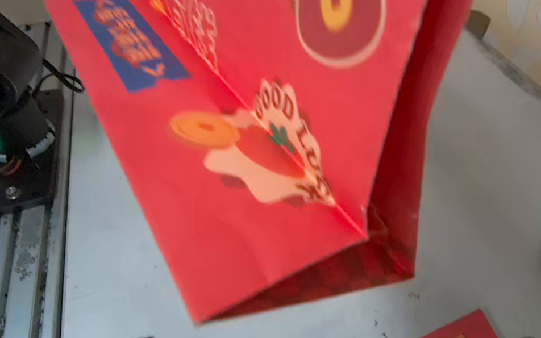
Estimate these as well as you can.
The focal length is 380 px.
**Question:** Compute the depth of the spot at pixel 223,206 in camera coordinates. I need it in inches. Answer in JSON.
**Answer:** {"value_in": 4.7}

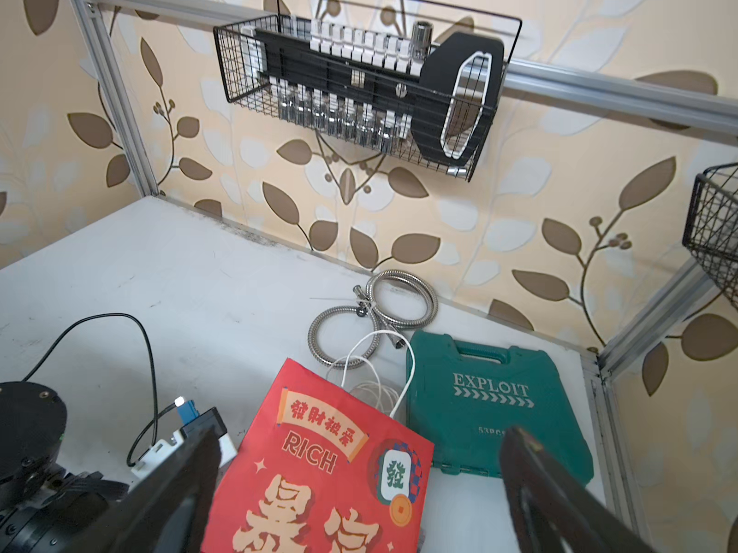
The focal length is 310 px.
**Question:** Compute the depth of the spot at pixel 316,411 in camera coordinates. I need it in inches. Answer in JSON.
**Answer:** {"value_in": 13.1}

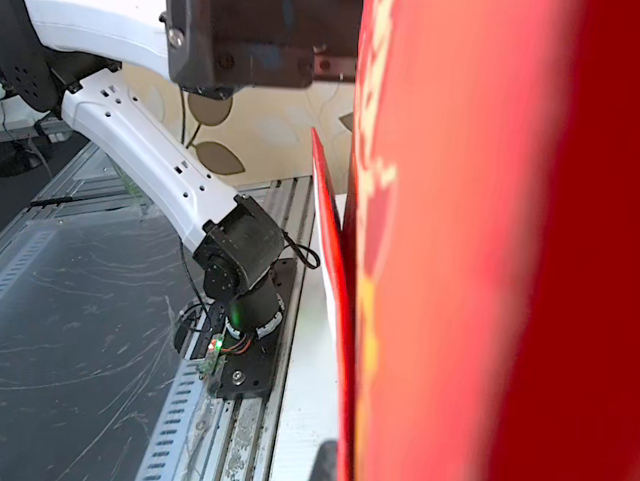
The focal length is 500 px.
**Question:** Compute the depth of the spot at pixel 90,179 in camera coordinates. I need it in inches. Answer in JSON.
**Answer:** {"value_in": 41.9}

